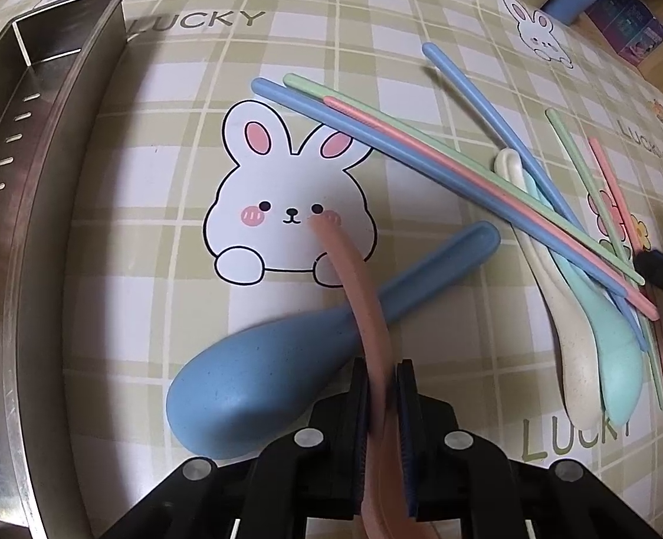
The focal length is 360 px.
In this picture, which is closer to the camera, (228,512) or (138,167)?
(228,512)

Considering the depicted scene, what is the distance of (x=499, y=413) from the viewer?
0.13 m

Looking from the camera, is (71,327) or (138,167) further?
(138,167)

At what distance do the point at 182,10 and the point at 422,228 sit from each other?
215 mm

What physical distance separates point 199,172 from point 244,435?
0.11m

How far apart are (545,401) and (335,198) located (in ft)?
0.43

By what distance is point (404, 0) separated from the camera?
9.07 inches

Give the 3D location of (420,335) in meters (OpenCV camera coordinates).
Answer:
(0.035, 0.026, 0.138)

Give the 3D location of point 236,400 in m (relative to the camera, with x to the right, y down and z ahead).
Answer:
(-0.030, 0.039, 0.103)

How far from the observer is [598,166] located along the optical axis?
207 mm

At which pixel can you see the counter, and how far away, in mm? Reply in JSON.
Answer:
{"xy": [193, 38], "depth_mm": 175}

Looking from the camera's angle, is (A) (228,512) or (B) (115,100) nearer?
(A) (228,512)

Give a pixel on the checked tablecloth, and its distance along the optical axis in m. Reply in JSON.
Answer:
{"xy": [175, 132], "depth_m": 0.150}

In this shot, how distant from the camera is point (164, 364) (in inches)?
4.64

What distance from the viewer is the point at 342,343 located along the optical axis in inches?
4.70

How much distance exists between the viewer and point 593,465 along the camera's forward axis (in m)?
0.13

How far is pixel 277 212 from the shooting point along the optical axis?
0.15 m

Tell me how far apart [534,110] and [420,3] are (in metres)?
0.13

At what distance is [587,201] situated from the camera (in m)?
0.19
